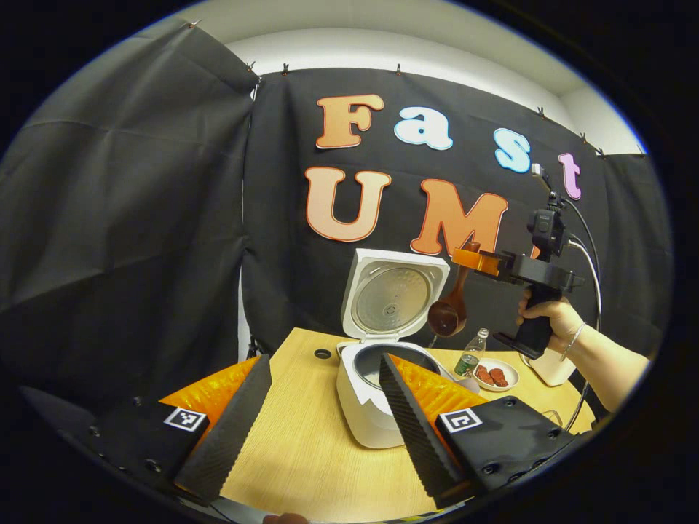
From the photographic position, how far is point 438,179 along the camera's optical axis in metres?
0.78

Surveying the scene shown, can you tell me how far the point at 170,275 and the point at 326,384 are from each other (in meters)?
0.59

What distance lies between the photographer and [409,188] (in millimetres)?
794

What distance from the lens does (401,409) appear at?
0.313ft

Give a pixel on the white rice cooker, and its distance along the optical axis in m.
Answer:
(365, 415), 0.304 m

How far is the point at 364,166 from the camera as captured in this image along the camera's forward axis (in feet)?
2.65

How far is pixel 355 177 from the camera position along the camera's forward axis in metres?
0.82

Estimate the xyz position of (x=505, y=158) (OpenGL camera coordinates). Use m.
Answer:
(0.665, 0.485, -0.715)

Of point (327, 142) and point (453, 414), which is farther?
point (327, 142)

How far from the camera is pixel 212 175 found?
673 mm

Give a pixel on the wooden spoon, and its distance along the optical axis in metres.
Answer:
(448, 312), 0.403 metres

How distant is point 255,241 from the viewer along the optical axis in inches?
36.43

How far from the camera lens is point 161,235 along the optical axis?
50.5 cm

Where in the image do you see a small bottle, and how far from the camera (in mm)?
(471, 356), 533 mm

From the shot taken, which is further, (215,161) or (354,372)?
(215,161)

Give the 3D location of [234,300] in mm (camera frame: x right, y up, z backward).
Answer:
(-502, -195, -916)

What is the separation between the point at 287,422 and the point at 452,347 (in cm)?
76.0

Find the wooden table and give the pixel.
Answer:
[303, 451]

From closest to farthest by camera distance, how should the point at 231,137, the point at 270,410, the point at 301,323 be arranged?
the point at 270,410, the point at 231,137, the point at 301,323

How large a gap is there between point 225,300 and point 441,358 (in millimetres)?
887

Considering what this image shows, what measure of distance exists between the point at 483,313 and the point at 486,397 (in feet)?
1.41

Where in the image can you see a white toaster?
(550,368)
